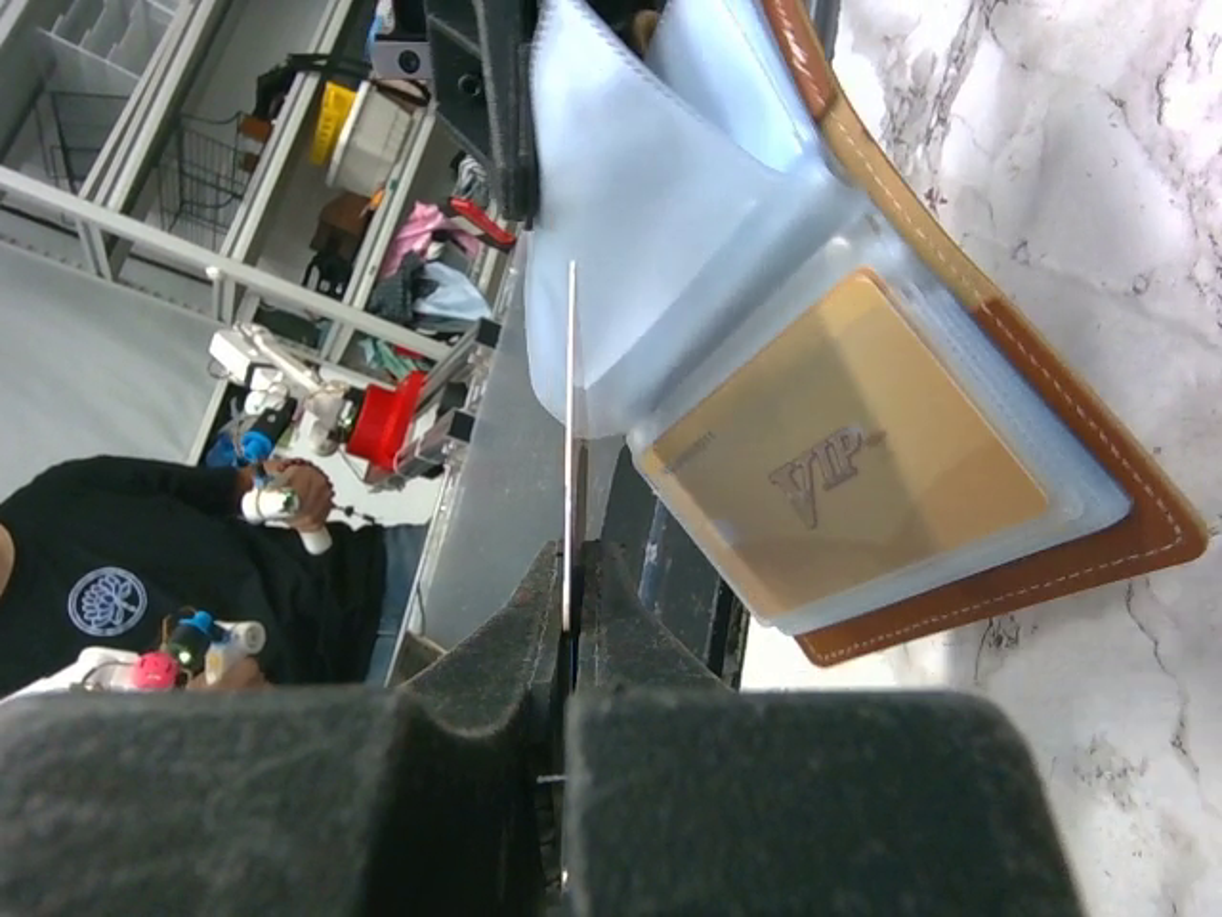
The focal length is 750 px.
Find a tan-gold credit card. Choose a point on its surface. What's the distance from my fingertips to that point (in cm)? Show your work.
Where the fingertips would meet: at (587, 562), depth ≈ 14.9 cm
Tan-gold credit card: at (842, 463), depth ≈ 15.1 cm
Ahead = object depth − fingertip depth = 15.1 − 14.9 = 0.2 cm
Right of the fingertips ≈ 5.1 cm
Down from the fingertips ≈ -2.0 cm
Straight-line distance = √(ahead² + right² + down²) = √(0.2² + 5.1² + (-2.0)²) = 5.5 cm
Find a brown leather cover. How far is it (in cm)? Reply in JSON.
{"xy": [1007, 591], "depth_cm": 15.0}
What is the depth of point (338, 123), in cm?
212.2
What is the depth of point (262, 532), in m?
1.138
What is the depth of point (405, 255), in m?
2.126
